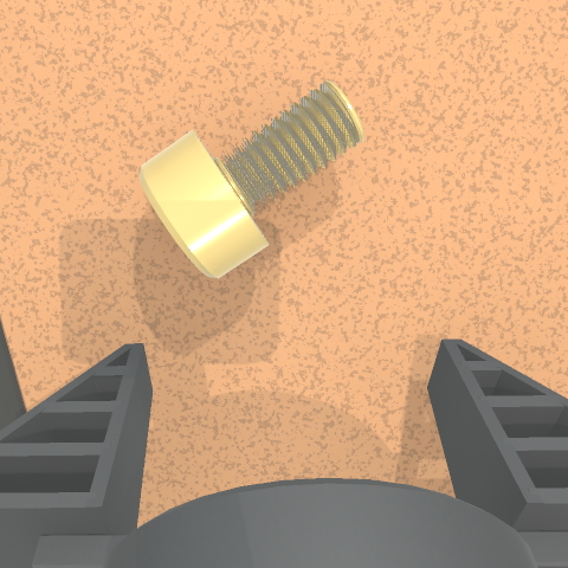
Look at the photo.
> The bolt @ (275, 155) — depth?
11.5 centimetres or so.
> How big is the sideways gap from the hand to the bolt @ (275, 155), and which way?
That's 0.5 centimetres left.
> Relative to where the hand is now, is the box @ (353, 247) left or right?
right
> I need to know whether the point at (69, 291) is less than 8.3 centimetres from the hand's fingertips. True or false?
true
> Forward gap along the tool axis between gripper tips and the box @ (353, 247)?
About 2.3 centimetres.
